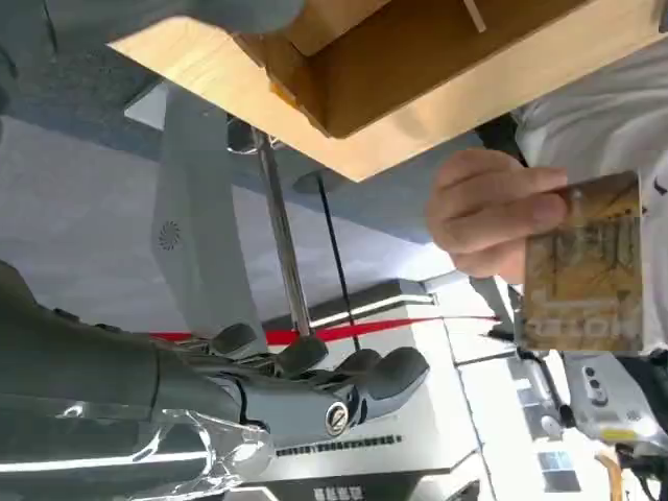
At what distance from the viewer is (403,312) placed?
5.072 meters

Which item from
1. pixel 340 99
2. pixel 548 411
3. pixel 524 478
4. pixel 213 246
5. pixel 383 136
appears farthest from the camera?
pixel 524 478

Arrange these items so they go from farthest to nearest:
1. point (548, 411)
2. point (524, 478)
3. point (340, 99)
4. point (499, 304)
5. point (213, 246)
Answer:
point (524, 478) → point (499, 304) → point (548, 411) → point (213, 246) → point (340, 99)

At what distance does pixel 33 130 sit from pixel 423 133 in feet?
4.878

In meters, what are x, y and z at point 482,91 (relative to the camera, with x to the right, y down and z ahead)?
(0.167, -0.181, 0.529)

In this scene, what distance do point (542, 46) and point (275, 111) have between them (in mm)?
277

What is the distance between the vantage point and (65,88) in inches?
52.79

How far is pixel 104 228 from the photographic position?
2.249m

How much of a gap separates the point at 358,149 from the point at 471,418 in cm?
486.4

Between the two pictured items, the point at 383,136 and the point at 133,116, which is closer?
the point at 383,136

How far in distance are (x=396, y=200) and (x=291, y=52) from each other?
105.12 inches

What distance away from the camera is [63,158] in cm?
164.9

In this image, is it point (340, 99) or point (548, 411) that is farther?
point (548, 411)

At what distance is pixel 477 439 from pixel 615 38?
4903mm

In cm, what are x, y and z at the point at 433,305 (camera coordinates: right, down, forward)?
(112.4, 62.9, 529.7)

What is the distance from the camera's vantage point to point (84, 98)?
1.402 metres

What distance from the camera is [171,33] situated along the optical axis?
1.080 ft

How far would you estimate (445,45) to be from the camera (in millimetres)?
233

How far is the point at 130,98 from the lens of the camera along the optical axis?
1.453 meters

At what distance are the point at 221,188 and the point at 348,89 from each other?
4.135 feet

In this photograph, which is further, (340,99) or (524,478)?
(524,478)

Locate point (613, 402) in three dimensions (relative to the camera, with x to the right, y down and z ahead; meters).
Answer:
(0.894, 0.491, 1.530)

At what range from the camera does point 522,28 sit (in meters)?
0.214
